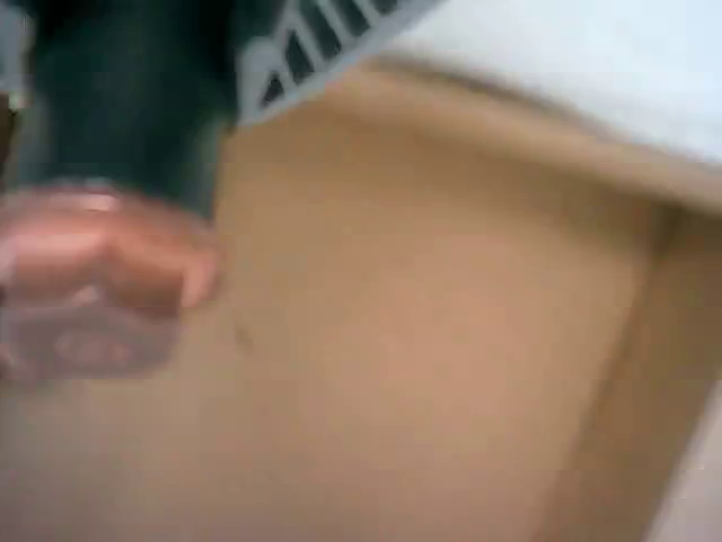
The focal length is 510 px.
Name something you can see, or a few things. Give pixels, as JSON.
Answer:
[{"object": "sleeved bolt", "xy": [113, 147]}]

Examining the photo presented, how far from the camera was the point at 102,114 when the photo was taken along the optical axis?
0.207ft
